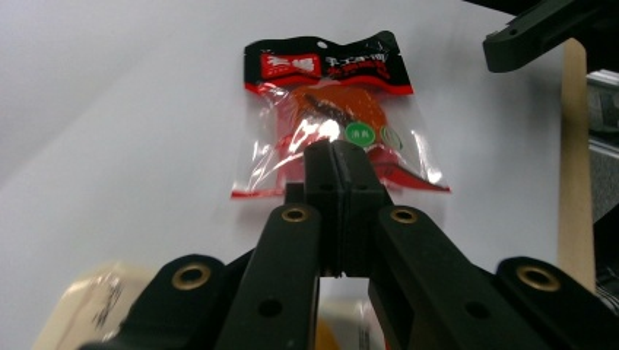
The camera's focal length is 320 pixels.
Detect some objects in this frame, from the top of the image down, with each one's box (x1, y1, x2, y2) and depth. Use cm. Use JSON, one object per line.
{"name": "red snack packet", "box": [232, 32, 448, 198], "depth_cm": 20.0}
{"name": "beige plastic package", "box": [32, 262, 155, 350], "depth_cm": 13.6}
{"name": "beige plastic package", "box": [318, 299, 387, 350], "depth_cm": 13.4}

